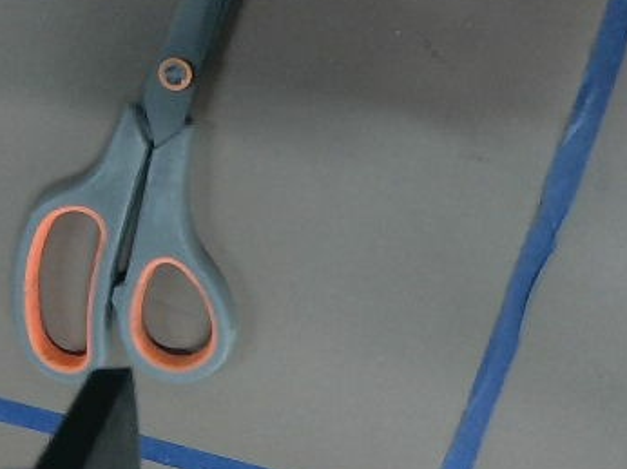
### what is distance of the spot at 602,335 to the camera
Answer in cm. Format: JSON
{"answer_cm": 27.4}

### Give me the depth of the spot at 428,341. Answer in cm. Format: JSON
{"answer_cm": 27.9}

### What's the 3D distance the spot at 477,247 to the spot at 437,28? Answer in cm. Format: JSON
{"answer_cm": 7.1}

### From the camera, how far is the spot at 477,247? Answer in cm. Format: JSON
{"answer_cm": 26.9}

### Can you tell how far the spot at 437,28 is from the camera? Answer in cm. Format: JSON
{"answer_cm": 24.9}

